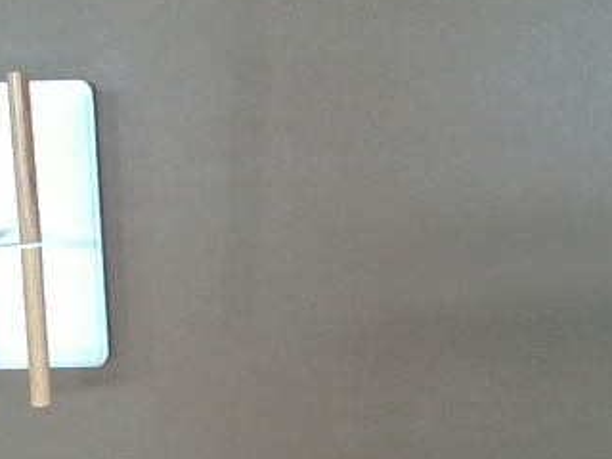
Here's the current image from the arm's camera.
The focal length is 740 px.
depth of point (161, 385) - 63.9 cm
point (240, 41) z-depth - 61.3 cm
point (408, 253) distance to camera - 64.2 cm
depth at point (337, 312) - 64.3 cm
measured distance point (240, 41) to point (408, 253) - 22.7 cm
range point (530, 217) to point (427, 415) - 19.5 cm
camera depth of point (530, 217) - 64.6 cm
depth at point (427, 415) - 65.8 cm
